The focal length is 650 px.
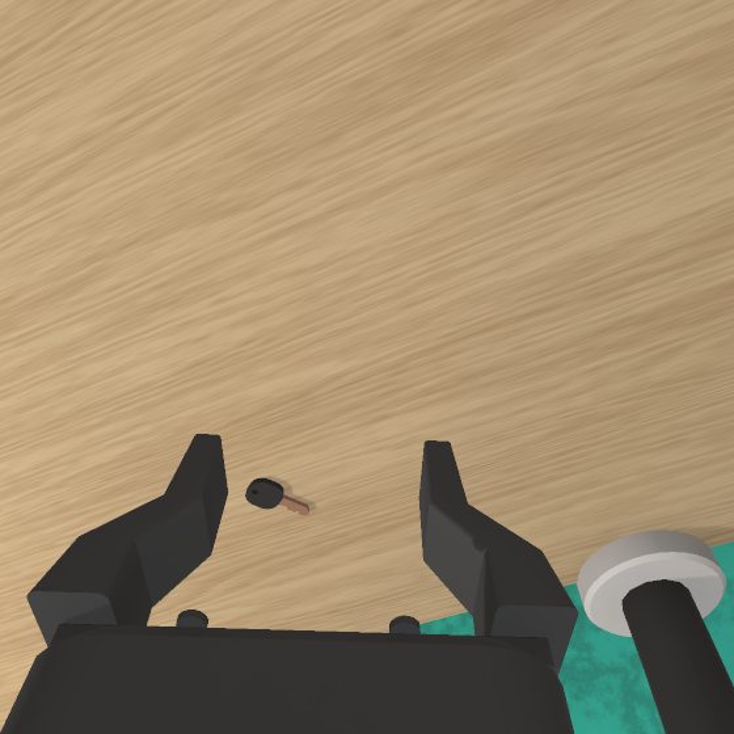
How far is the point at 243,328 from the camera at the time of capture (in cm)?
32.4

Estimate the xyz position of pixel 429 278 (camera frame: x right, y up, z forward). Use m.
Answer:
(0.030, 0.042, 0.308)

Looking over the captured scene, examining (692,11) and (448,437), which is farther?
(448,437)

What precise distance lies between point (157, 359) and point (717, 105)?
0.918 feet

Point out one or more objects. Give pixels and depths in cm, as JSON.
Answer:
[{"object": "key", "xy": [273, 496], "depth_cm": 38.8}]

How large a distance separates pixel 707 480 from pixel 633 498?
0.04 meters

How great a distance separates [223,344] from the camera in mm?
330

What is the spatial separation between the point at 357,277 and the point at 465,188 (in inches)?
2.54

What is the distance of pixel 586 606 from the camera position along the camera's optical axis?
42.8cm

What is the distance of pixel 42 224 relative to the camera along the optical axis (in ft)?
0.96

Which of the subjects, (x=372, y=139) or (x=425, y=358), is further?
(x=425, y=358)

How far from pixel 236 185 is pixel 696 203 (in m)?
0.20

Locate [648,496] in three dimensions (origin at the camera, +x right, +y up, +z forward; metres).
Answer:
(0.171, -0.078, 0.394)

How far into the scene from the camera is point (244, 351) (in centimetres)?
33.2

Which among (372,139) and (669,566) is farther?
(669,566)

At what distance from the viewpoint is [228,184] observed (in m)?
0.28

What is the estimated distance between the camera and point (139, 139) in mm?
270

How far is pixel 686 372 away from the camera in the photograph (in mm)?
341
